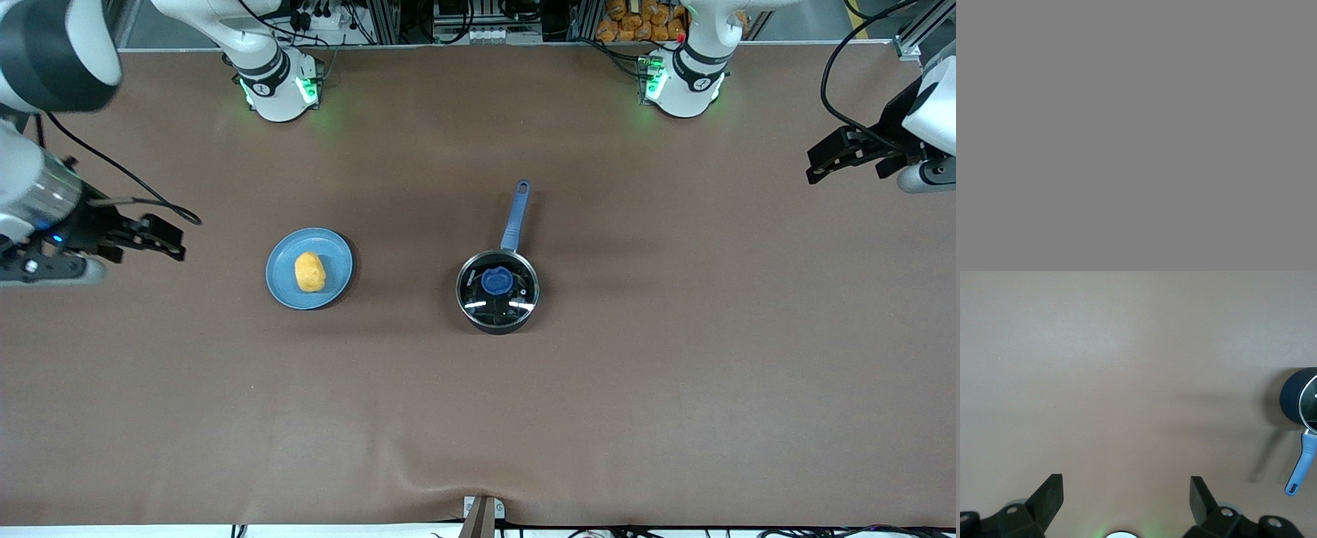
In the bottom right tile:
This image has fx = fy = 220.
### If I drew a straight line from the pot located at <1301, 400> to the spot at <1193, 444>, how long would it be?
Roughly 29.1 centimeters.

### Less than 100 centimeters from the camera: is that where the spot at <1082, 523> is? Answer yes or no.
yes

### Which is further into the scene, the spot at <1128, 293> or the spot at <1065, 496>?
Farther: the spot at <1065, 496>

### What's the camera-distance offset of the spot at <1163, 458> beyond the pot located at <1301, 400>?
Depth difference is 12.6 centimeters.

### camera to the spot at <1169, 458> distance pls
The depth is 64.7 centimeters.

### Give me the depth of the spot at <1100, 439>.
The spot at <1100, 439> sits about 64.5 centimeters away.

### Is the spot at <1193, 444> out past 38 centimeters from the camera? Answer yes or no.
yes

